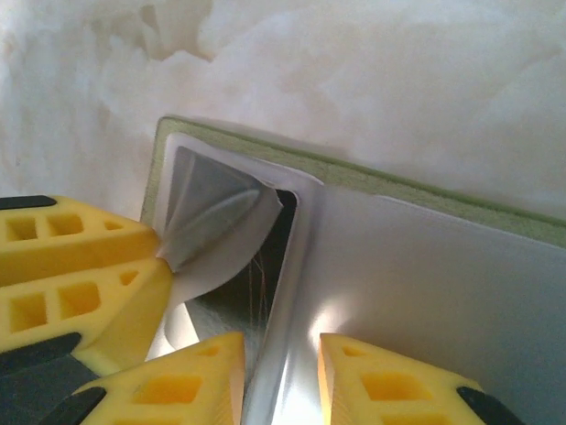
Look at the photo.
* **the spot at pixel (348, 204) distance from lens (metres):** 0.10
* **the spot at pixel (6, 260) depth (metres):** 0.10
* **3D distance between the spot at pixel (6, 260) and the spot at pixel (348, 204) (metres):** 0.10
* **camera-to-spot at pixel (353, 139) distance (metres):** 0.09
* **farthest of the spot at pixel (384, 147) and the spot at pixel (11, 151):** spot at pixel (11, 151)
